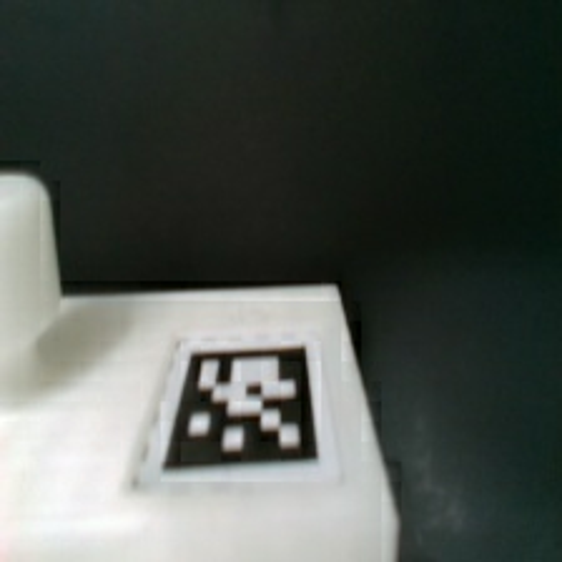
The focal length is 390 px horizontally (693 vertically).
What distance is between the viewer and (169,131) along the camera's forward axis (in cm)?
8.9

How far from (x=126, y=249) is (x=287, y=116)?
0.136 feet

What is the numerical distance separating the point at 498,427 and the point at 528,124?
0.138ft

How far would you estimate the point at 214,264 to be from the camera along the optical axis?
9.4 centimetres

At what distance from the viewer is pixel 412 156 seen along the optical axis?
0.089 meters

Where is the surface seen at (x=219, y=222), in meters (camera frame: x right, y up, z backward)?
(-0.015, 0.007, -0.092)

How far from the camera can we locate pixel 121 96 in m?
0.088

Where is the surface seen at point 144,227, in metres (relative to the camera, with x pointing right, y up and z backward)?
(-0.033, 0.006, -0.092)

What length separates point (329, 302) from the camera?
82 mm

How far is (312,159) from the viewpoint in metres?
0.089

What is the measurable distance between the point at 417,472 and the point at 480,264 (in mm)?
33

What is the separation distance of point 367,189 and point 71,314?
0.212 feet

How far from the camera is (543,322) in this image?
0.312 ft

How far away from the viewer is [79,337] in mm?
74

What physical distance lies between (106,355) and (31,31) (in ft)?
0.154

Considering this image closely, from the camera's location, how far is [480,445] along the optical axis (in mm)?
101

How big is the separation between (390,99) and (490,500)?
0.064 metres

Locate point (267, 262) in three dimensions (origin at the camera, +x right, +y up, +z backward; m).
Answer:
(-0.004, 0.002, -0.093)
